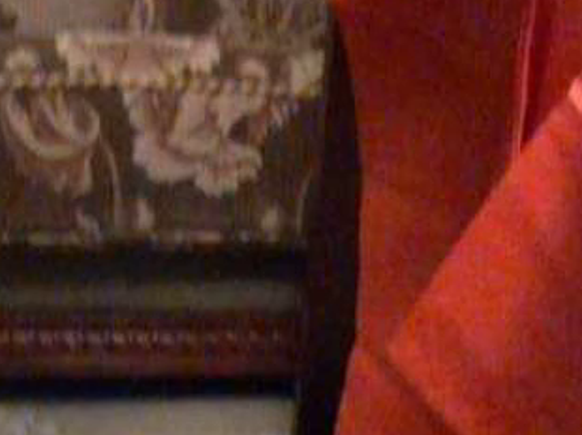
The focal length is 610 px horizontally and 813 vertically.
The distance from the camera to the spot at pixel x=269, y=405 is 1096 mm.
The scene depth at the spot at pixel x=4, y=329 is 919 mm.
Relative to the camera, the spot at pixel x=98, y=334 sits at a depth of 956 mm.
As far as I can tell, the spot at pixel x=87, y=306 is 955 mm from the camera.
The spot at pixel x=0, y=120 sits 799 mm from the camera.
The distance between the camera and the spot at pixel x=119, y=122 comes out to 839 mm.
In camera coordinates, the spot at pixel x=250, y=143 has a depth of 891 mm.
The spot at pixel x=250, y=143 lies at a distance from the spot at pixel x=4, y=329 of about 451 mm.
